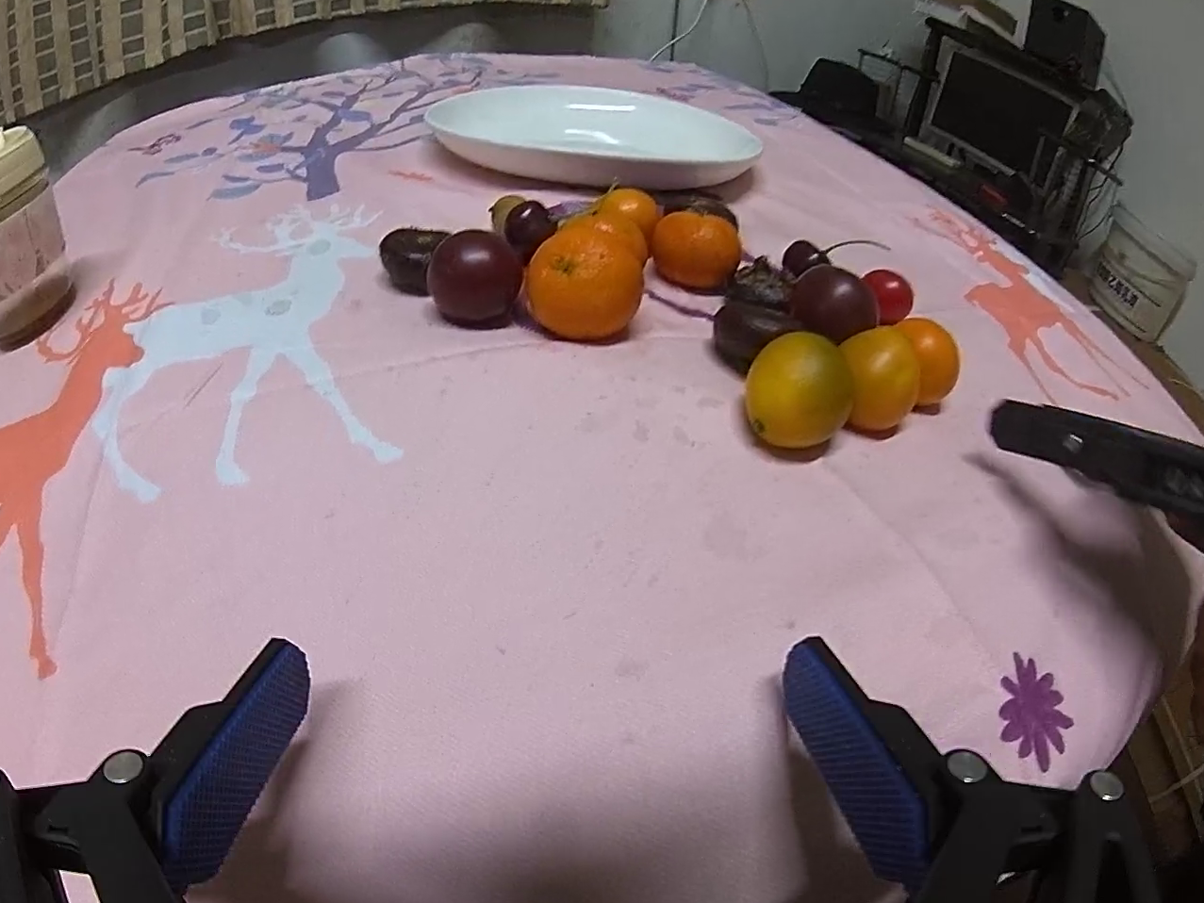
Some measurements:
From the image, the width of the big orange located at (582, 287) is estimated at 45 millimeters.
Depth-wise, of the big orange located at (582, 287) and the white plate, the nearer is the big orange.
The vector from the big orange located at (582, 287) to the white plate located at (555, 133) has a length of 316 millimeters.
